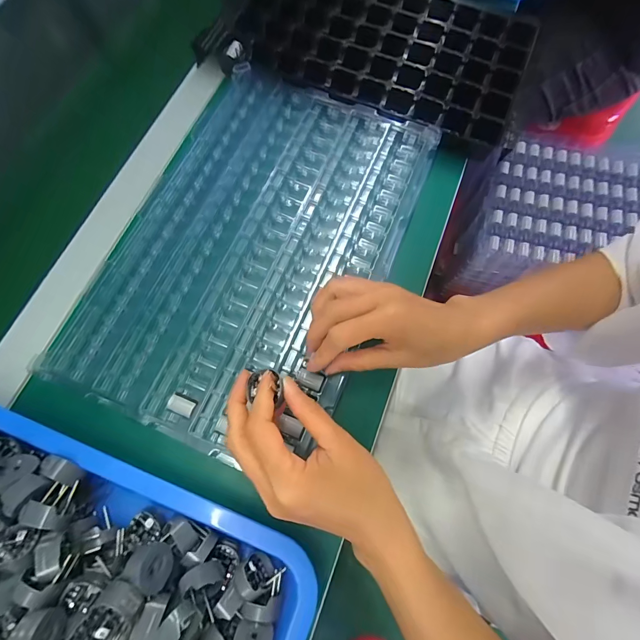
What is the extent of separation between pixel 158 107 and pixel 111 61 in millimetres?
202

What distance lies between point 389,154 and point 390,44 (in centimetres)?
14.5

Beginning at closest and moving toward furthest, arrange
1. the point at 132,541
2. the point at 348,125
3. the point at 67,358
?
1. the point at 132,541
2. the point at 67,358
3. the point at 348,125

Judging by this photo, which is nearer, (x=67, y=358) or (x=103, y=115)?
(x=67, y=358)

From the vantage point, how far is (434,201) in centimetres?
42.7

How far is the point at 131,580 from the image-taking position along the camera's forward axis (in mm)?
213

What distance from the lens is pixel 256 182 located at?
1.136ft

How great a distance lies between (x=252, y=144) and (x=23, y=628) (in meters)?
0.41

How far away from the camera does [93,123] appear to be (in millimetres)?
1417

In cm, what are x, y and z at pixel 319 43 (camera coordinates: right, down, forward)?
(0.0, -31.3, 39.4)

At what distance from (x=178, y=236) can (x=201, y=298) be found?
0.220 ft

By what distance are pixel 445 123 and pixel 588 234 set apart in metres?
0.27

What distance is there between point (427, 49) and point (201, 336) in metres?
0.40

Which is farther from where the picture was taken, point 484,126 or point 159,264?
point 484,126

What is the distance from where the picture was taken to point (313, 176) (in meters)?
0.35

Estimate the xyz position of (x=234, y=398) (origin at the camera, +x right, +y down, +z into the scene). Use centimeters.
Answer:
(-5.8, 5.3, 23.6)

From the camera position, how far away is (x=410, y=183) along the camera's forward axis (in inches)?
13.42

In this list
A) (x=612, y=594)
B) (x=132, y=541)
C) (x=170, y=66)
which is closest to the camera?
(x=612, y=594)

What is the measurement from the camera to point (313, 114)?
1.218 ft

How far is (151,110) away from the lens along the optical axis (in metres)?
1.43

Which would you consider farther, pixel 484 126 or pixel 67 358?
pixel 484 126

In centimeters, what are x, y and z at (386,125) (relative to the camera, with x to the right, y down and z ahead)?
(6.9, -20.2, 36.1)

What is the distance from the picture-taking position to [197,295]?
0.31m
